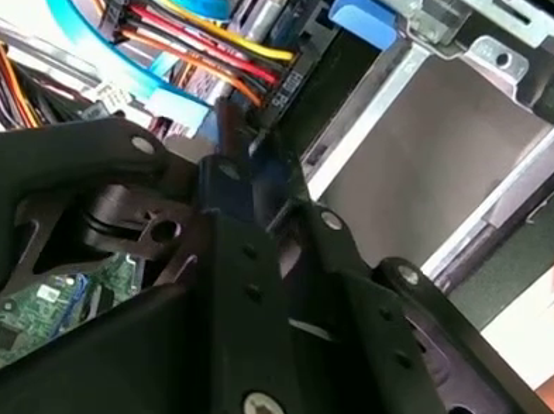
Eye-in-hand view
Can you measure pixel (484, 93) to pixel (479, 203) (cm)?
6.7

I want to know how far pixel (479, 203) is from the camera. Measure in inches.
6.5

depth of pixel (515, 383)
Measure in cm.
10.2

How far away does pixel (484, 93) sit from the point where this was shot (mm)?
215

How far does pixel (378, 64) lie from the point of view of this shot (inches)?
6.0

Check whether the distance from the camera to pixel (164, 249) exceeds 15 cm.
No

